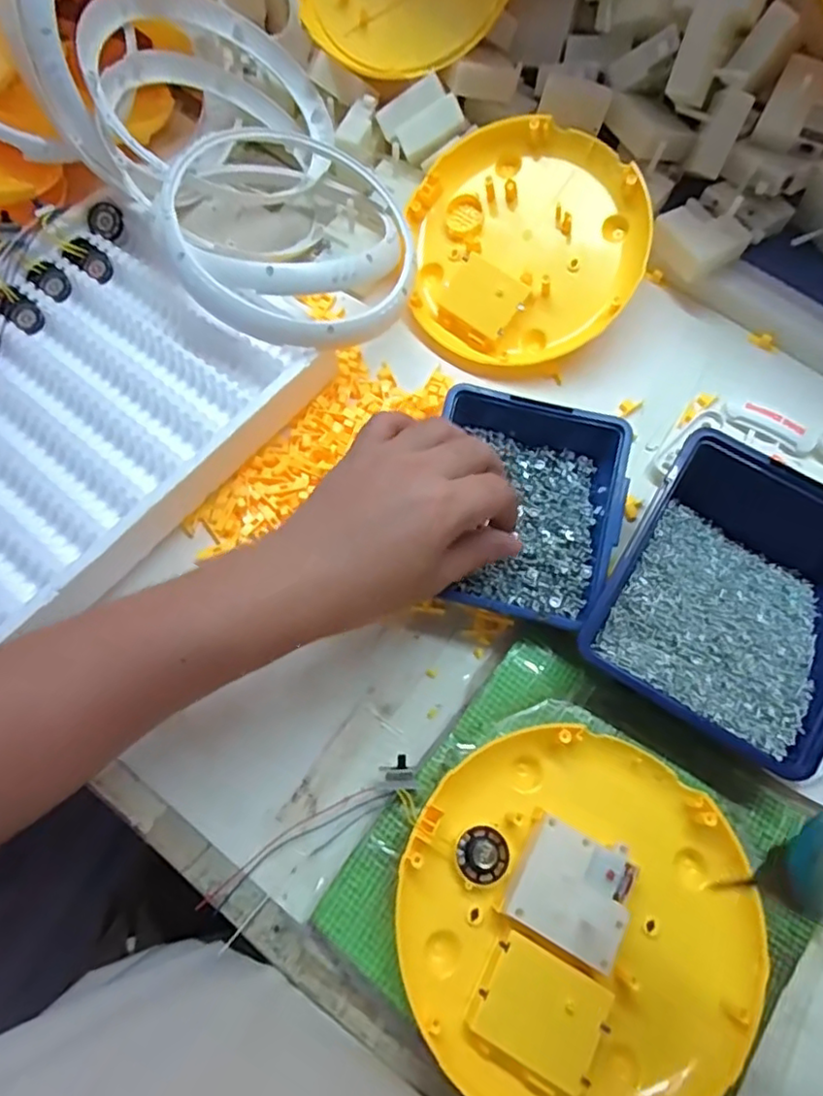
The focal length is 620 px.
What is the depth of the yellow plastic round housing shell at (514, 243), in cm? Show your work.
Edges: (528, 114), (528, 370)
Physical size: about 19.9 cm
Size in pixels = 370 - 114 = 256 px
Distance = focal length * physical size / size in pixels = 620 * 19.9 / 256 = 48.2 cm
